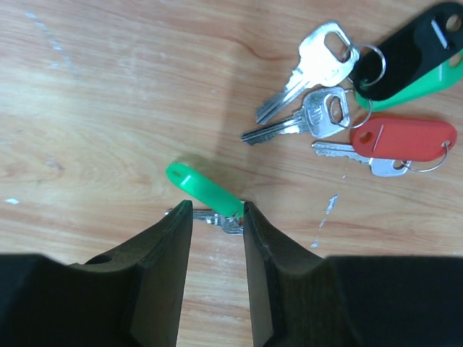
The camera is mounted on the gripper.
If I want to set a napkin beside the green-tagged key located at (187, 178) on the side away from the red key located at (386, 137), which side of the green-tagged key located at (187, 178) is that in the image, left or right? left
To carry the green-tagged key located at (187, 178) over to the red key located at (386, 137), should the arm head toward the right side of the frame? yes
